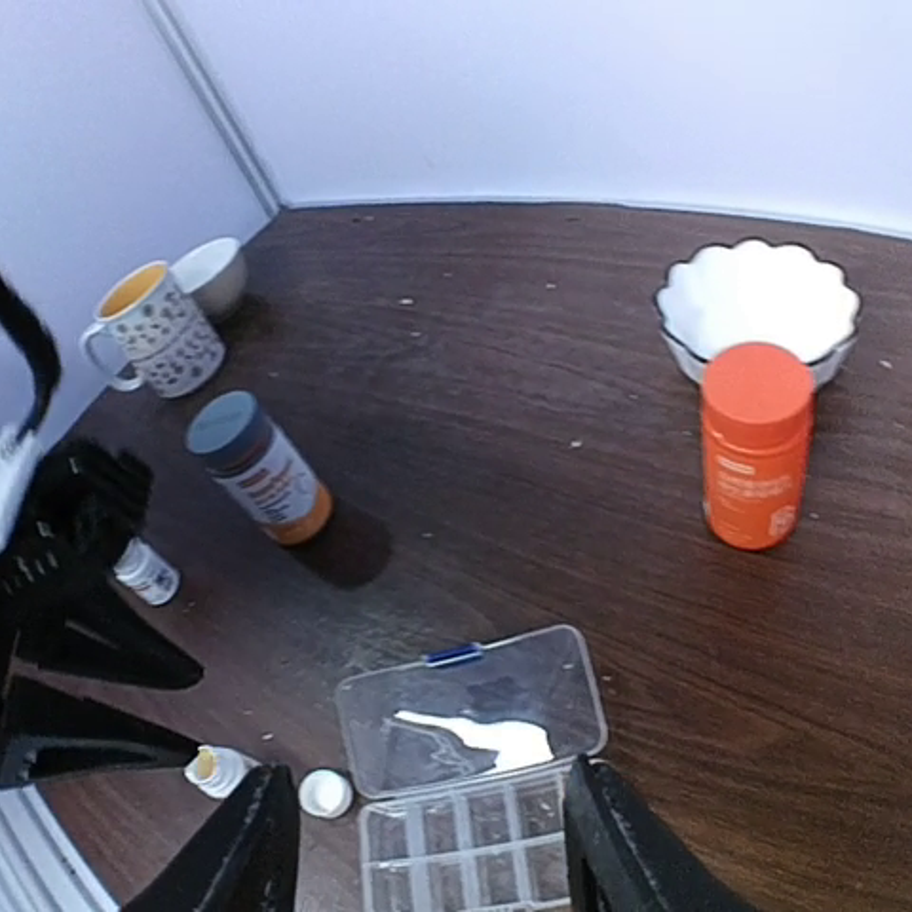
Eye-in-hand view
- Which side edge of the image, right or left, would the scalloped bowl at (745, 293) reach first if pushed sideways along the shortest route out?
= right
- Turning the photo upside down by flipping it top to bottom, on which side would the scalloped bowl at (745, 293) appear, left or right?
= right
